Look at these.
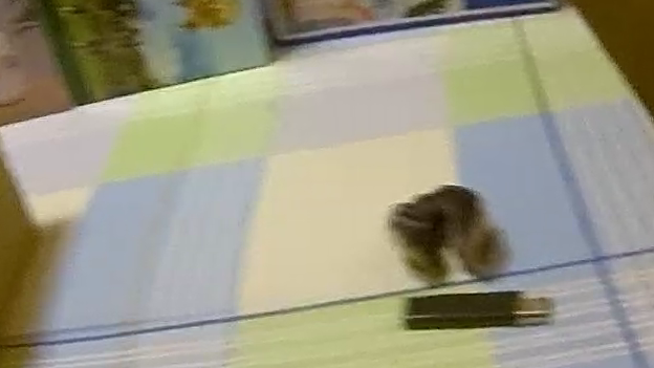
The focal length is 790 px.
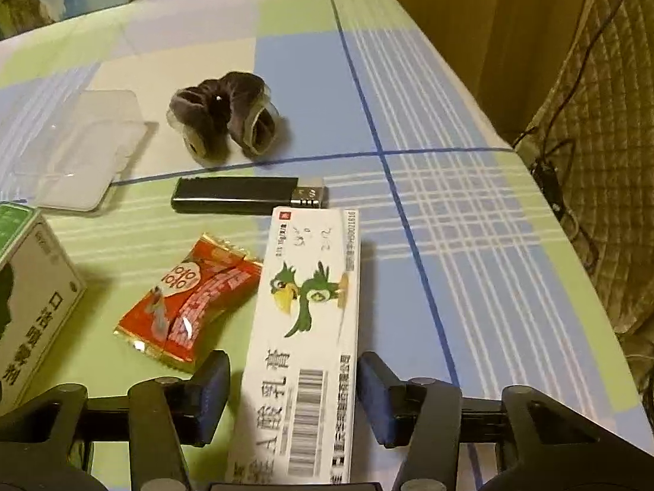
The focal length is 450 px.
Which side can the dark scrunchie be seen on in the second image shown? Left
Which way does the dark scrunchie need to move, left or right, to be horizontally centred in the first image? Left
